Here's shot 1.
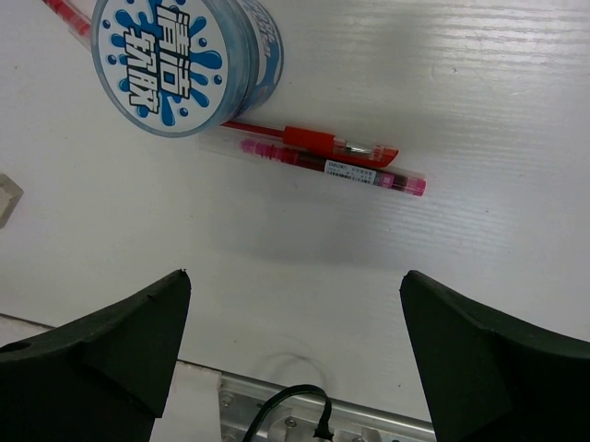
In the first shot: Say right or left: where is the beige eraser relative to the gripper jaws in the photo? left
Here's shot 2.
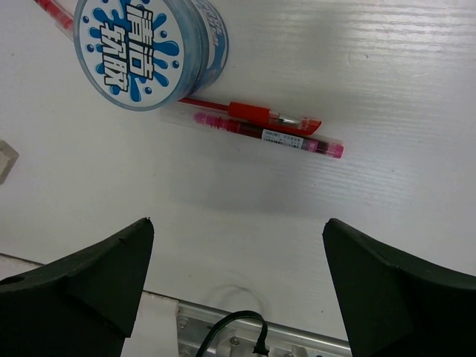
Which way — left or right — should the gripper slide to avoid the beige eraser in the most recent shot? right
